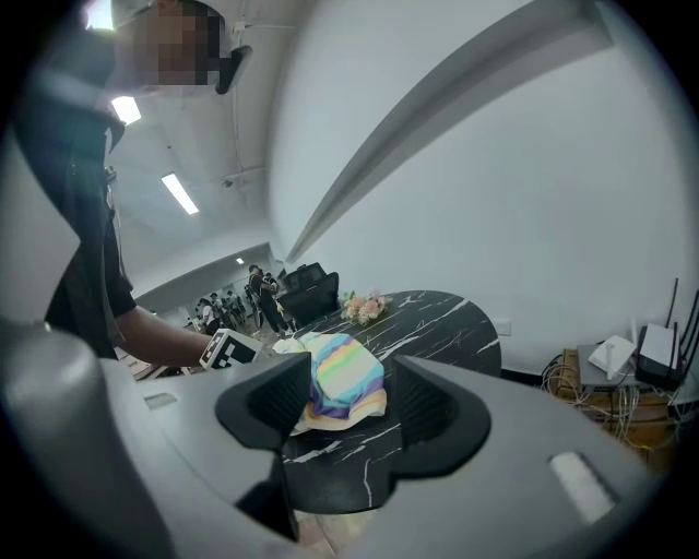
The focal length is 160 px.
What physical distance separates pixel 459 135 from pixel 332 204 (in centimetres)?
117.0

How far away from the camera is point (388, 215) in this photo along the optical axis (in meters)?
0.993

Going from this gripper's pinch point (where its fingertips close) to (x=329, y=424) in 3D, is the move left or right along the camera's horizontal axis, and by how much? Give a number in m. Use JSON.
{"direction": "left", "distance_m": 0.033}

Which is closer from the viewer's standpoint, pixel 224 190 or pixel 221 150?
pixel 221 150

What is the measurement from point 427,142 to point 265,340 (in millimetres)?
3979

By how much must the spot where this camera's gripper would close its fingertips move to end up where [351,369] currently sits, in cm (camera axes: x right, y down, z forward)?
(0.2, 14.0, 19.9)

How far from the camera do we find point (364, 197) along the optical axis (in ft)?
3.618

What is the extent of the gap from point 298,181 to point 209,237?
3.299 m

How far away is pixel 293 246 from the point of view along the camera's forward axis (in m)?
2.667

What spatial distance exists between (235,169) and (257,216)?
159.2cm

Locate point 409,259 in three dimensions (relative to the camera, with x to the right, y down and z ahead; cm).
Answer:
(34.5, -9.3, 99.4)

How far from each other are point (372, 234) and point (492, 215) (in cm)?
77.6

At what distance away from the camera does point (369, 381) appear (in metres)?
0.266

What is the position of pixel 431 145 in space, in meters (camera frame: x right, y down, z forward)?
(0.355, -0.584, 0.593)

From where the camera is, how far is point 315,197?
4.479 ft

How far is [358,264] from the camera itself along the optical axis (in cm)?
149.9

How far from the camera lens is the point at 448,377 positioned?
0.061 m

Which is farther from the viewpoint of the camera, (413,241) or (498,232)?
(413,241)

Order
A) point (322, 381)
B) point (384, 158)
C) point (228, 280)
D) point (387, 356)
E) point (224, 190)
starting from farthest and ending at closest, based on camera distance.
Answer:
1. point (228, 280)
2. point (224, 190)
3. point (384, 158)
4. point (387, 356)
5. point (322, 381)

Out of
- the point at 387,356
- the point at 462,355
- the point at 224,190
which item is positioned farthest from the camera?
the point at 224,190

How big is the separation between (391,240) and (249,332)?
4729mm

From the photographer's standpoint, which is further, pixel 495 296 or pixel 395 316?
pixel 495 296

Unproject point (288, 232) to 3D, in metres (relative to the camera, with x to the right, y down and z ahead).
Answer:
(-1.067, -0.698, 2.564)

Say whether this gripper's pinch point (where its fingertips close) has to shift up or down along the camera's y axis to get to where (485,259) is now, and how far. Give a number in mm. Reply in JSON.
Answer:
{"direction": "up", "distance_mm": 119}

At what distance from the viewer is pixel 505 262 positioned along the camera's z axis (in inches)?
21.41

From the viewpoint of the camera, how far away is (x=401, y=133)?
2.213ft

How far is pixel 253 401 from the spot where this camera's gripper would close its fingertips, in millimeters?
67
